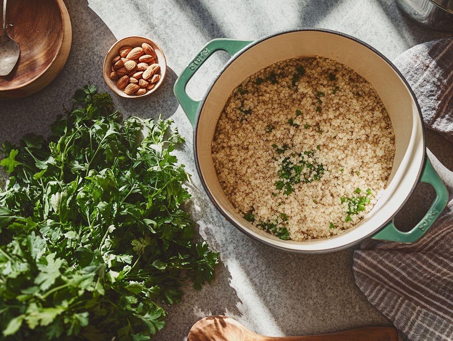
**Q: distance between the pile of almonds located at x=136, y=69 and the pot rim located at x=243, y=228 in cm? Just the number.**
25.3

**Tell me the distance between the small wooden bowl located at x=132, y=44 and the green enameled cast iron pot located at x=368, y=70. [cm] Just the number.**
29.5

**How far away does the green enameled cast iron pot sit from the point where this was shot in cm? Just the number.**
66.1

